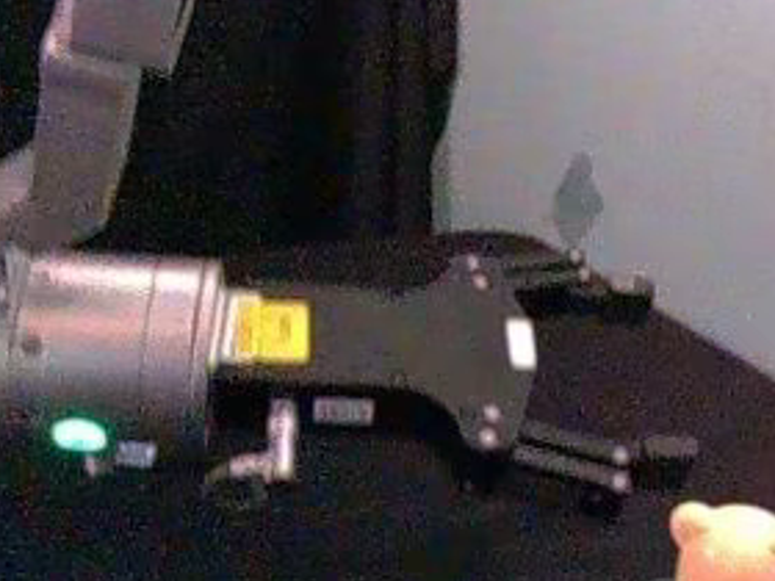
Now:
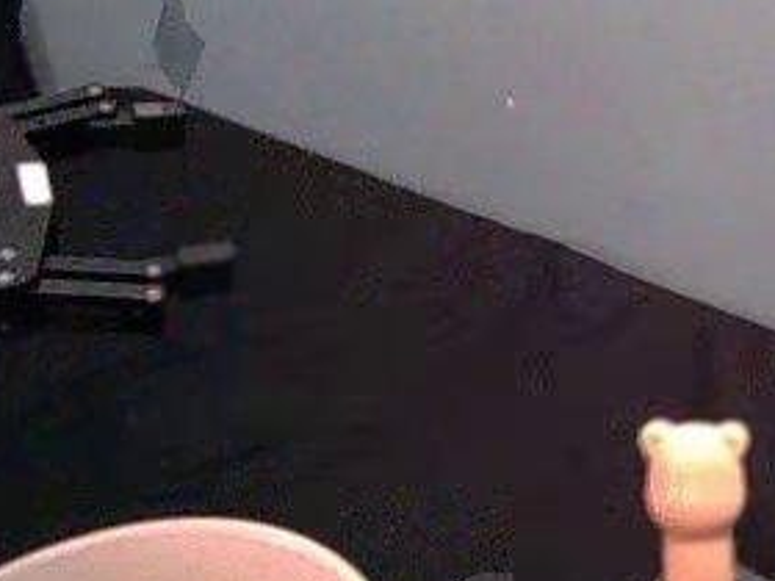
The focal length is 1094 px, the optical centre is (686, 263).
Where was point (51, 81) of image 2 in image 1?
[446, 217]
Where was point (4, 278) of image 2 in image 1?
[488, 437]
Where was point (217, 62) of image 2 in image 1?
[612, 226]
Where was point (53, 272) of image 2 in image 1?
[529, 440]
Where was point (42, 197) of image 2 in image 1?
[528, 361]
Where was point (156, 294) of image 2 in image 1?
[621, 482]
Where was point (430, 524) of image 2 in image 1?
out of view
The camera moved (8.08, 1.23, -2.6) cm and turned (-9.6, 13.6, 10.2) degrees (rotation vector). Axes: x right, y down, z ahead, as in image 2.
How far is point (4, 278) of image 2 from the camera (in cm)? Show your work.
Match in image 1: (488, 437)
Lens distortion: too large to triangulate
Depth ≈ 33.3 cm
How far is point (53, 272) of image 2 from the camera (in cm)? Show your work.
Match in image 1: (529, 440)
Lens distortion: small
Without the rotation = (529, 440) rotated by (9.6, -13.6, -10.2) degrees = (275, 310)
Shift in x = 275 − 53 = 222 px
Pixels from centre = 275 − 686 = -411 px
Depth = (focal length × move right − pixels from centre × move ahead) / shift = (1094 × 8.08 − (-411) × (-2.6)) / 222 = (8839.52 − 1068.6) / 222 = 7770.92 / 222 = 35.0 cm
